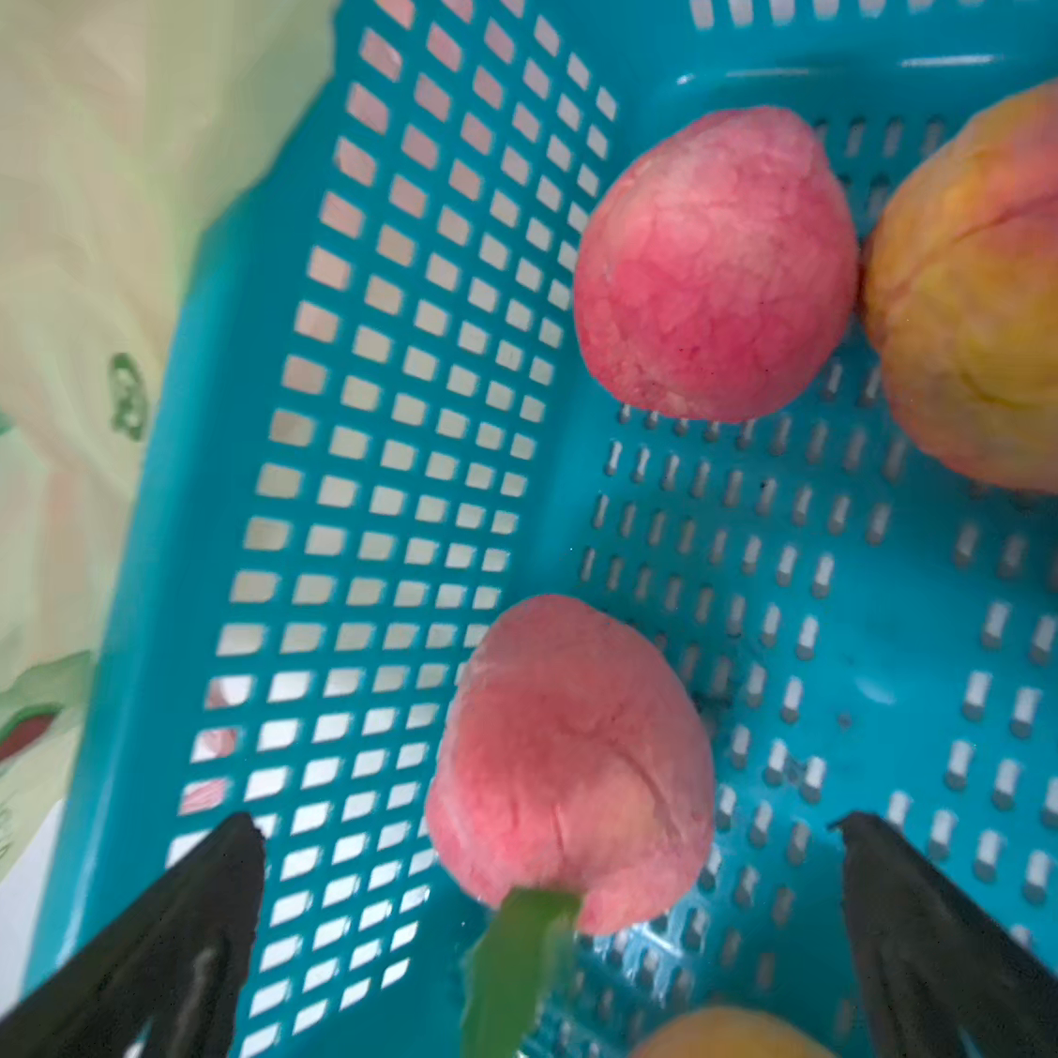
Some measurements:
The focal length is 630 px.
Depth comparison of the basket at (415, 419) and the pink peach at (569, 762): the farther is the basket.
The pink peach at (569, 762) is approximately 0.058 m in width.
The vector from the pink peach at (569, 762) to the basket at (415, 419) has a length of 0.081 m.
